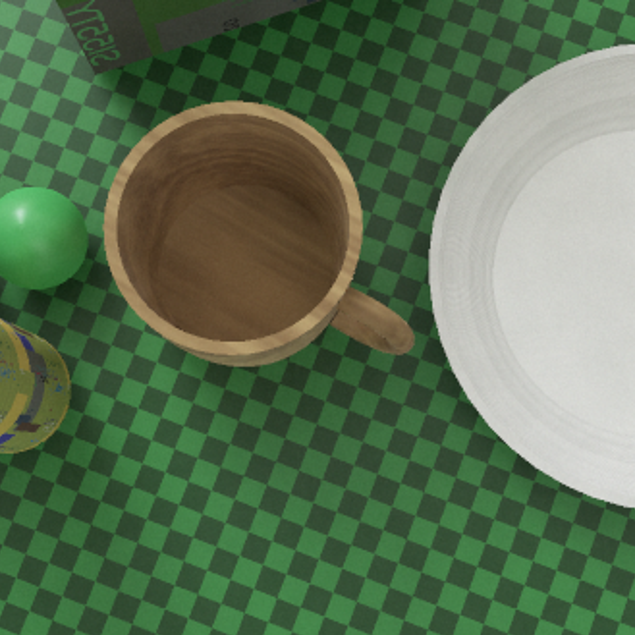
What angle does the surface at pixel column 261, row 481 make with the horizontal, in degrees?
0°.
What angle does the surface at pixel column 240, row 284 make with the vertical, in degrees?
90°.
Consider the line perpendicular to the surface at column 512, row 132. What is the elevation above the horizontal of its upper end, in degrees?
49°.
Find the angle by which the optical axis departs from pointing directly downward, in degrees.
8°.
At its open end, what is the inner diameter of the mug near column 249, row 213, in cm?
8.3 cm.
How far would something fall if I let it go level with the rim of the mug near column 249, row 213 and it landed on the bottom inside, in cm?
8.0 cm.
